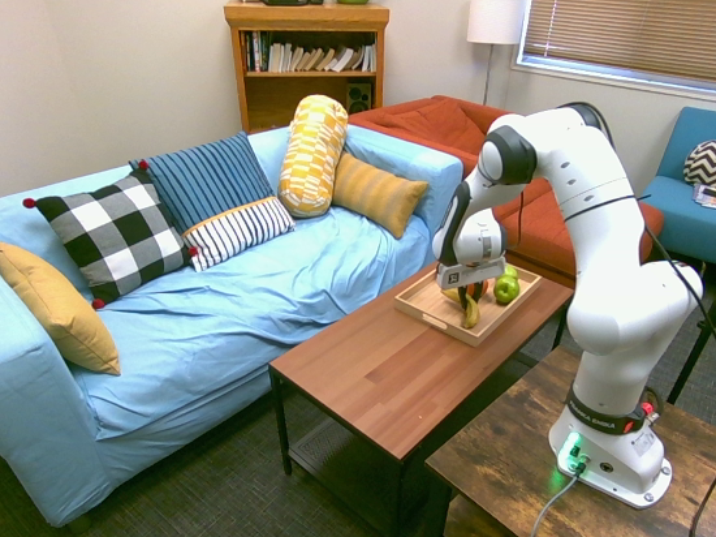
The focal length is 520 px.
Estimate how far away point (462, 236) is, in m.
1.200
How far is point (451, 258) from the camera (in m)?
1.246
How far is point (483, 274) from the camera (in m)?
1.450
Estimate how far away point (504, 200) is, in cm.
110.1
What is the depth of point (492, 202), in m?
1.107
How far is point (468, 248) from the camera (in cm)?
124.1
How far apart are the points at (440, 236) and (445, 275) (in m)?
0.174
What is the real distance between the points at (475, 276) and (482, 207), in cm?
35.6
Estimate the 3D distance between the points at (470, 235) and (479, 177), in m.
0.181
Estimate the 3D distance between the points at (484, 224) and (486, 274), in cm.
22.2
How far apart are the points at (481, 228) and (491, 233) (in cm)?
2.8
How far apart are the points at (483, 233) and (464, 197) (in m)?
0.153
